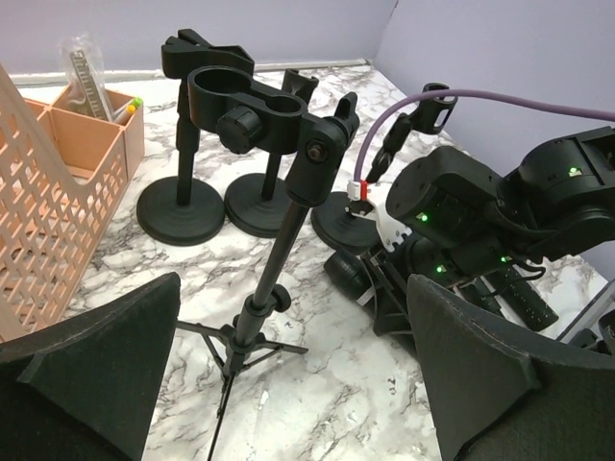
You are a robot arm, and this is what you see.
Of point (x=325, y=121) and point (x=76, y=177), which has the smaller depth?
point (x=325, y=121)
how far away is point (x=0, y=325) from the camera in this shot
26.6 centimetres
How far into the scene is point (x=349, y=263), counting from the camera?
46.6 centimetres
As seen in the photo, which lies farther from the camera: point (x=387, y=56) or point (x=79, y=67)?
point (x=387, y=56)
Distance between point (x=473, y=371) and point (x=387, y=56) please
100.8 centimetres
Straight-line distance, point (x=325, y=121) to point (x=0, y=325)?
27.6 centimetres
